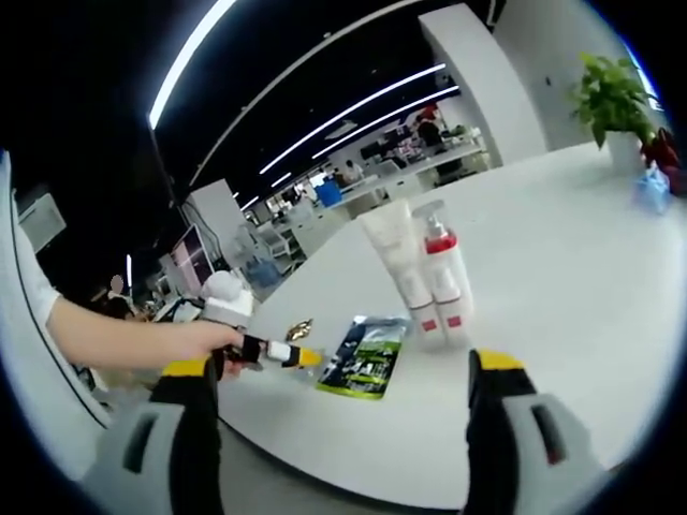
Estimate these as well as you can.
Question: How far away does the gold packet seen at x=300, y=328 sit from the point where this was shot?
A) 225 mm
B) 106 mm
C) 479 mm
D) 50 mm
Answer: C

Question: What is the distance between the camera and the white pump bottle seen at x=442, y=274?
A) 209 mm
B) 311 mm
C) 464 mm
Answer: A

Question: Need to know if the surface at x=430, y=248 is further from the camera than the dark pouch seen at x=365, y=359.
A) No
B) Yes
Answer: A

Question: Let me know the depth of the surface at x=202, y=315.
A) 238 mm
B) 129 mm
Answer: A

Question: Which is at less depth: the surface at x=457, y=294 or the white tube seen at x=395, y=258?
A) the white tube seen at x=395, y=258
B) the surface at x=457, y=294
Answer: B

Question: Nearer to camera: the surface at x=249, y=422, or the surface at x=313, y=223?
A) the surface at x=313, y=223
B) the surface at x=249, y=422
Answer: B

